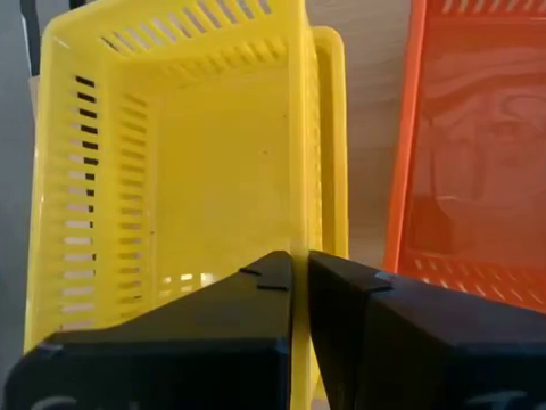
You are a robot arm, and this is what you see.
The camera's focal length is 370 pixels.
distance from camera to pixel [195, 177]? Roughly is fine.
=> It's about 0.19 metres away.
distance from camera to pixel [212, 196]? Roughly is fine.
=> It's about 0.19 metres away.
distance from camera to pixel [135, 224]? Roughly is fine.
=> It's about 0.19 metres away.
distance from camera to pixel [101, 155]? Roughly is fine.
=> It's about 0.18 metres away.
